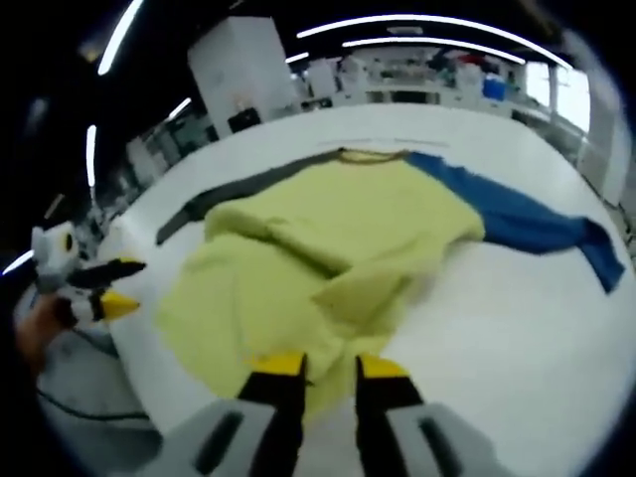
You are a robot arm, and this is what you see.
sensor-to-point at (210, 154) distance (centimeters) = 87
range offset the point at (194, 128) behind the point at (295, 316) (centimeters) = 355
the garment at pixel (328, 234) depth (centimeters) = 21
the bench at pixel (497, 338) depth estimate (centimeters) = 10
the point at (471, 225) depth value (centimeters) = 17
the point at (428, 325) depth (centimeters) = 13
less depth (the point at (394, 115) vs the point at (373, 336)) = point at (373, 336)
